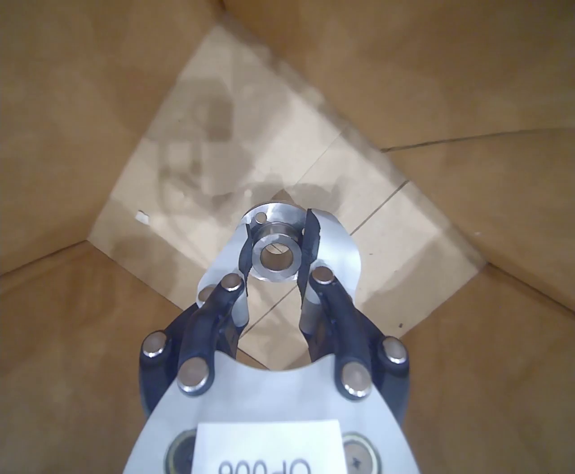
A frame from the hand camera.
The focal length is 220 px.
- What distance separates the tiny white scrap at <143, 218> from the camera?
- 184 millimetres
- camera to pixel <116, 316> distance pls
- 164 millimetres
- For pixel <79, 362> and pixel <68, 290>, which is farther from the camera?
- pixel <68, 290>
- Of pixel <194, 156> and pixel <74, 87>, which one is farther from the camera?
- pixel <194, 156>
